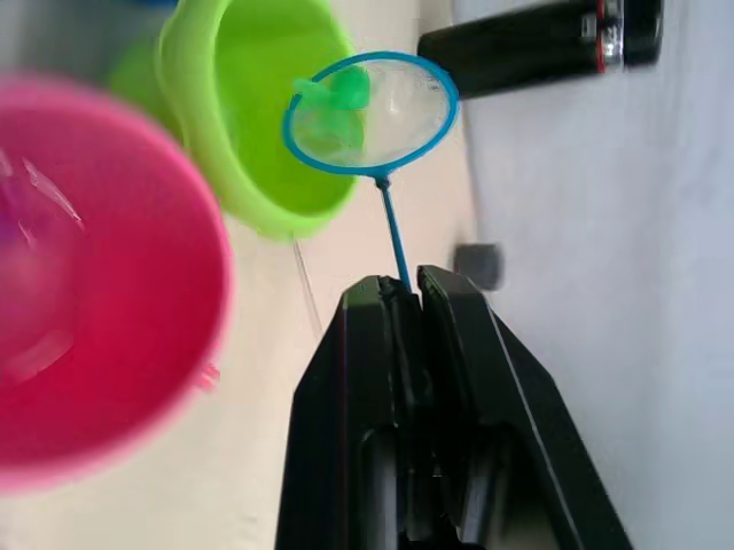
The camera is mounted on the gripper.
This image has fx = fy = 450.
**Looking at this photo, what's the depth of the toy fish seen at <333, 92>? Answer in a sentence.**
I'd say 194 mm.

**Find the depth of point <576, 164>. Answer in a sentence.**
I'd estimate 602 mm.

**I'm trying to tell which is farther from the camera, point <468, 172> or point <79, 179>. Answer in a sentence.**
Point <468, 172> is further.

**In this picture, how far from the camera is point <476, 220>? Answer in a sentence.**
It's about 701 mm away.

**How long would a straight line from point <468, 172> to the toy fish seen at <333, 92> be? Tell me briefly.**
Close to 502 mm.

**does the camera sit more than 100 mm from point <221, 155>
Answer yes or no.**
Yes.

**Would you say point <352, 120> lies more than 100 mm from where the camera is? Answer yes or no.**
Yes.

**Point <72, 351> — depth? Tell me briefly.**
Somewhere near 183 mm.

